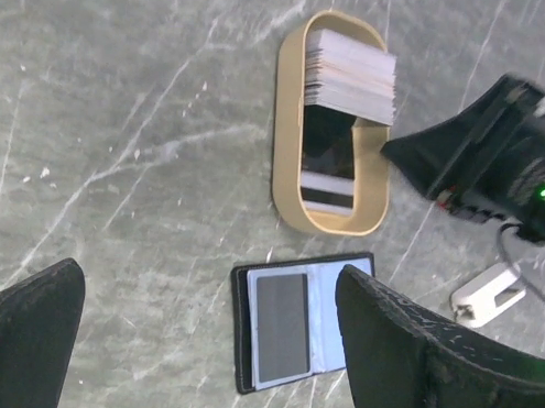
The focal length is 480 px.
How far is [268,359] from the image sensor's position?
388mm

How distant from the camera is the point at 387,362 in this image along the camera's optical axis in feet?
0.340

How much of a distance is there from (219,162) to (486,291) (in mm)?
334

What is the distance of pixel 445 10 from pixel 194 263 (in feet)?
1.408

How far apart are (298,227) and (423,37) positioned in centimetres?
28.8

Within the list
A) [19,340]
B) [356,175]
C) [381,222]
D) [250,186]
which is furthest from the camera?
[381,222]

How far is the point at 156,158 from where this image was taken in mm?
358

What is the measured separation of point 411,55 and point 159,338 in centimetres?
39.9

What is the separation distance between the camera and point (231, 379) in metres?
0.380

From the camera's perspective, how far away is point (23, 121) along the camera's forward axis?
30.5cm

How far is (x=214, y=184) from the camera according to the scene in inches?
15.12

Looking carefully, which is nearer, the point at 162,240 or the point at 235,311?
the point at 162,240

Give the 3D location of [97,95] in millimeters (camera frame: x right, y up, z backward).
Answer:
(-127, 79, -335)

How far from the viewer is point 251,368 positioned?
381 mm

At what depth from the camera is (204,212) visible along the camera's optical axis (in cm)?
37.7

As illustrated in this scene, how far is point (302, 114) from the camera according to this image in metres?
0.398

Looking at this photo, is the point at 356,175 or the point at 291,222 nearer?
the point at 291,222

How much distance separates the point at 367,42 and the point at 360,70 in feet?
0.192

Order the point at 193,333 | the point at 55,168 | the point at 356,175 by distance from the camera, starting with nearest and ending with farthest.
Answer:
the point at 55,168
the point at 193,333
the point at 356,175

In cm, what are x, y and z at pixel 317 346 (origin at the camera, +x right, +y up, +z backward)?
(3.9, -12.6, -41.9)

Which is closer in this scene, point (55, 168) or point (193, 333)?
point (55, 168)

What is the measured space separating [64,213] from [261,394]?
21.8 cm

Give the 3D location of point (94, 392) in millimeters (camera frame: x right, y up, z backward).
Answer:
(-125, -132, -318)
